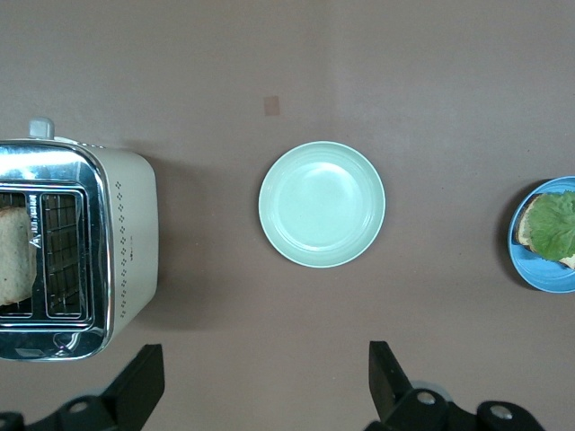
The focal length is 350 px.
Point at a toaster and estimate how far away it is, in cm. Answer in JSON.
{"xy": [78, 202], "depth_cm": 36.9}
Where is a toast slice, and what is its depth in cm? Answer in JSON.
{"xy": [16, 250], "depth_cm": 37.7}
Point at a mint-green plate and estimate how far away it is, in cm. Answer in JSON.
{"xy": [322, 195], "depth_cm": 55.9}
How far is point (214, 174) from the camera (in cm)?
55.2
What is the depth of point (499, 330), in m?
0.615
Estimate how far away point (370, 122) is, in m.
0.554
